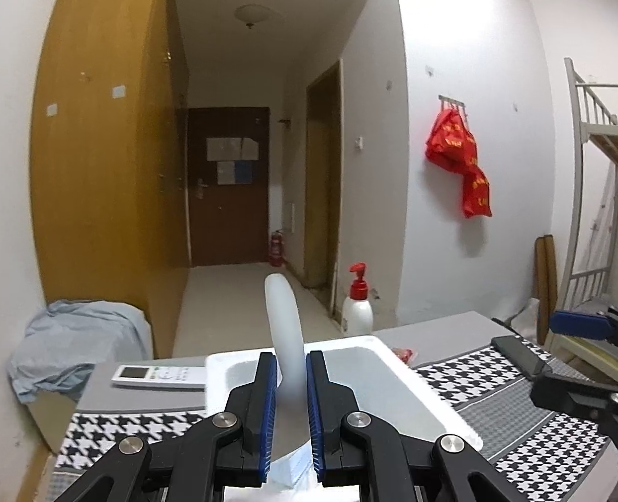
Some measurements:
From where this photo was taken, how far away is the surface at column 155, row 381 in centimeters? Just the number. 41.8
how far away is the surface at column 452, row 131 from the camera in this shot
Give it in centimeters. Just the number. 137.1
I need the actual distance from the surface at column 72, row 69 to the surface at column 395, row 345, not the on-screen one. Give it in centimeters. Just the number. 170.3
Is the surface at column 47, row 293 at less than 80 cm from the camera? no
